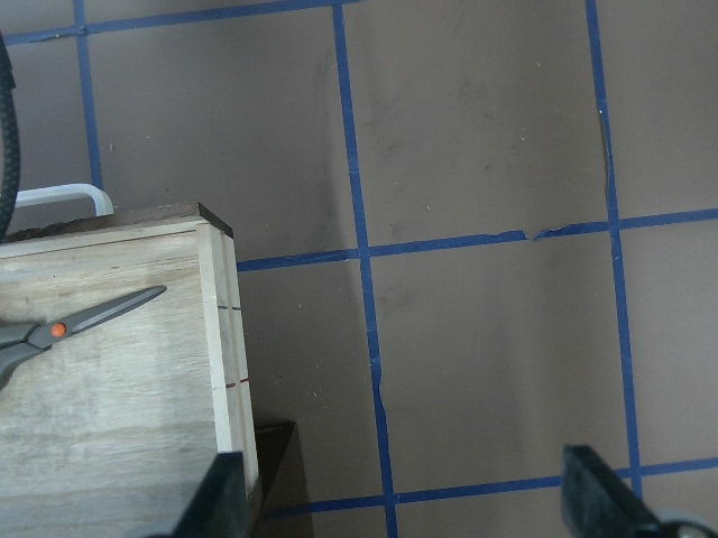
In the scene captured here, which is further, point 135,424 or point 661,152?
point 661,152

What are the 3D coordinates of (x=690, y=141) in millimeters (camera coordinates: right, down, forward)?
(311, -122, 488)

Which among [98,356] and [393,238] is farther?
[393,238]

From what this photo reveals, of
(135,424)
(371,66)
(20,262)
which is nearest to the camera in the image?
(20,262)

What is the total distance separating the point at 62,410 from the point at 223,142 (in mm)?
265

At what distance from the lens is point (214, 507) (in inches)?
4.63

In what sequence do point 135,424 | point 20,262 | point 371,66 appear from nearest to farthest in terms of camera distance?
point 20,262
point 135,424
point 371,66

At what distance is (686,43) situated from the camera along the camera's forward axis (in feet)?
1.590

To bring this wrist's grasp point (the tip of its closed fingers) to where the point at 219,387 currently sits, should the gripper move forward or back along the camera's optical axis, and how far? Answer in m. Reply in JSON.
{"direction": "forward", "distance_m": 0.172}

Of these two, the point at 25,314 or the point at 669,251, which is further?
the point at 669,251

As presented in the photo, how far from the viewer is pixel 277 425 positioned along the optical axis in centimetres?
50.0

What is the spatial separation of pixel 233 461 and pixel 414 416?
38.1 cm

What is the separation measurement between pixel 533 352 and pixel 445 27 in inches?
12.48

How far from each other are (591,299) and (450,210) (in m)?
0.159

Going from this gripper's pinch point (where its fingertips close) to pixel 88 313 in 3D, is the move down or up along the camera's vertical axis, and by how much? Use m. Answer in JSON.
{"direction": "up", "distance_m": 0.026}

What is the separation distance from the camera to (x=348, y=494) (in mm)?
502

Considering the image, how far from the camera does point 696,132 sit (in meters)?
0.488

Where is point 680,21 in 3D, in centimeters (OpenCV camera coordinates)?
(29.9, -23.4, 48.4)

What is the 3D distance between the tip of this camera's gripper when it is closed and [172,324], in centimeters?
27.3

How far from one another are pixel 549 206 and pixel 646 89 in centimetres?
14.2

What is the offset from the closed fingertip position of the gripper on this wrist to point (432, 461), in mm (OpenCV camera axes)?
(57, 125, 340)

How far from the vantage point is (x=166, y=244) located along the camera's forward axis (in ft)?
1.183

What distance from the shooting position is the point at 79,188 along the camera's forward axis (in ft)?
1.192

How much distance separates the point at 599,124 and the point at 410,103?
0.587 ft

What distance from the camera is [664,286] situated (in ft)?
1.620

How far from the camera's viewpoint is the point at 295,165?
491mm

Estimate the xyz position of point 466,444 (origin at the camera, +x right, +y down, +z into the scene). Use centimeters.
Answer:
(10.1, 16.7, 50.0)
